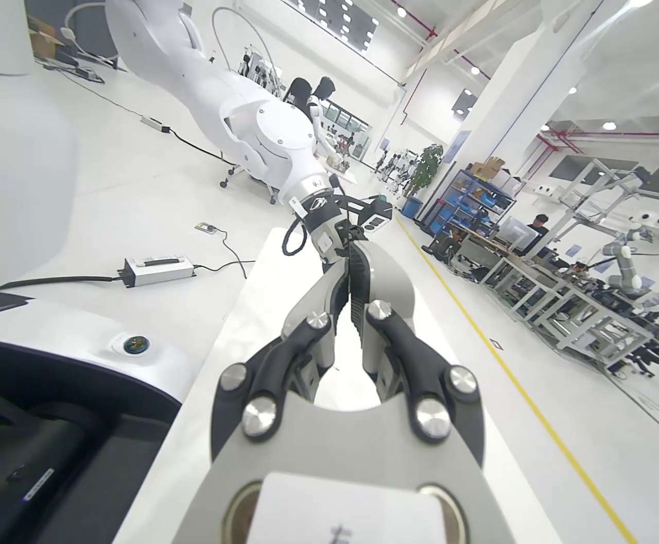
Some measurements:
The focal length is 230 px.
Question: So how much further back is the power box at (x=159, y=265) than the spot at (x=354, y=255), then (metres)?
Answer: 1.03 m

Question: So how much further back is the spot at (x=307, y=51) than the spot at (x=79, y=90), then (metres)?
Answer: 3.27 m

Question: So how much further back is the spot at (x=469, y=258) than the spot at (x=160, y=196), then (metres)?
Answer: 2.42 m

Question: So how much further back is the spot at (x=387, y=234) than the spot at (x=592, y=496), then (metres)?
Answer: 2.63 m

